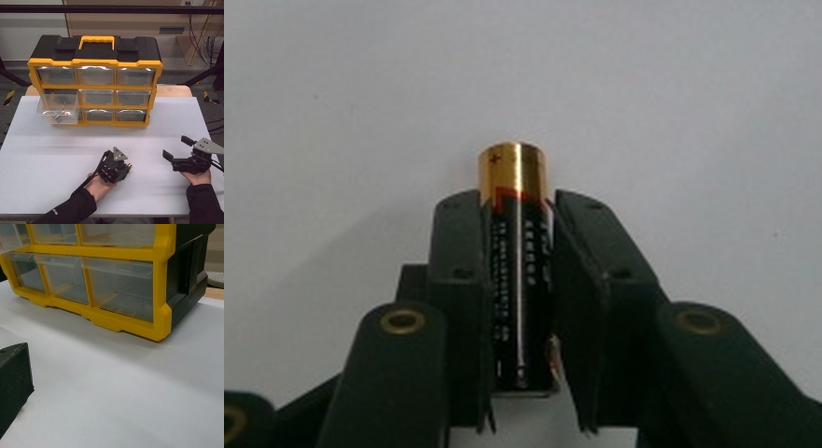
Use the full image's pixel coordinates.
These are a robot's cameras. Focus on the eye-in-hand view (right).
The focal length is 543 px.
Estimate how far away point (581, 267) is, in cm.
8.0
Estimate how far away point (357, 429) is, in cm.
5.4
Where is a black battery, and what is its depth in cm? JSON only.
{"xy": [519, 282], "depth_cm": 9.1}
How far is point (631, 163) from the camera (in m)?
0.130
